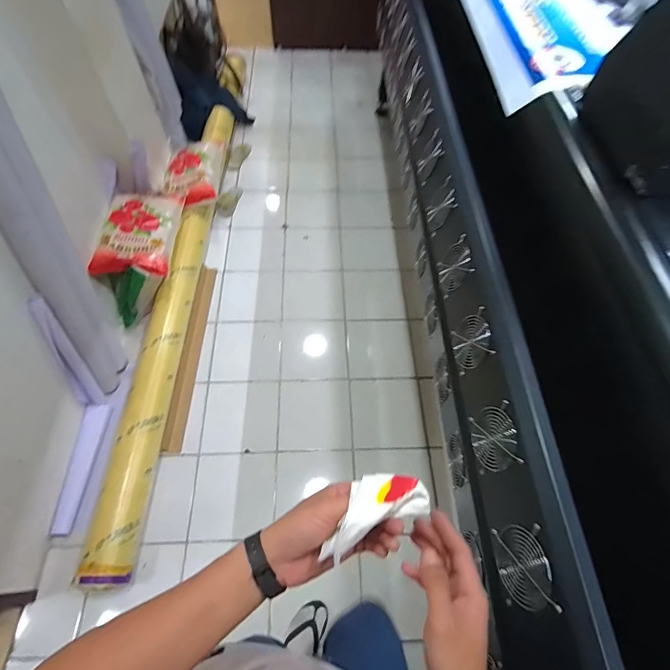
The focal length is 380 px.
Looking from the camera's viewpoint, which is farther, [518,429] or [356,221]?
[356,221]

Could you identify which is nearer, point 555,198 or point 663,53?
point 663,53

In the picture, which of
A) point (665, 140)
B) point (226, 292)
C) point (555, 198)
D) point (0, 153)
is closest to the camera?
point (665, 140)

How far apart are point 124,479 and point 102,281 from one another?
0.894 meters

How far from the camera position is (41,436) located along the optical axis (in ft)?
4.199

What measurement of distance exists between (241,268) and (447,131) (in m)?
1.309

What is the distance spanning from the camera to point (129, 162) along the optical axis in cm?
173.5

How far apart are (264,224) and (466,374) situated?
5.500ft

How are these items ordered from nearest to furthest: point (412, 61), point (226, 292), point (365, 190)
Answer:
1. point (412, 61)
2. point (226, 292)
3. point (365, 190)

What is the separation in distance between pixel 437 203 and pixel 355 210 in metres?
1.315

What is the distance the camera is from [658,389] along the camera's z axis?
0.599 meters

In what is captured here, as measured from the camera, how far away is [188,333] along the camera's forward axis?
1.707 meters

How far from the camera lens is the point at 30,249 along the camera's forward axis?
129.3 cm

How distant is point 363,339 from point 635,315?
120.4cm

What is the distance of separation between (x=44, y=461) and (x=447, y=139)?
64.36 inches

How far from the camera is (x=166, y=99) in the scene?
7.221 feet

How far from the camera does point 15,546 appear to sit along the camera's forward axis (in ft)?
3.942

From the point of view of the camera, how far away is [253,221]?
2233mm

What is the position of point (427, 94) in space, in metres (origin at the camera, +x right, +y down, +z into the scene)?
(0.293, -0.763, 1.204)

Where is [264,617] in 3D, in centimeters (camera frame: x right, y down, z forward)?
(-21.6, 86.0, 115.9)

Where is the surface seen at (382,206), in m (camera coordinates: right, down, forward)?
(0.289, -0.778, 2.299)

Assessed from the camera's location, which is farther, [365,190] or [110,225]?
[365,190]

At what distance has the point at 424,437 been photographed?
61.11 inches
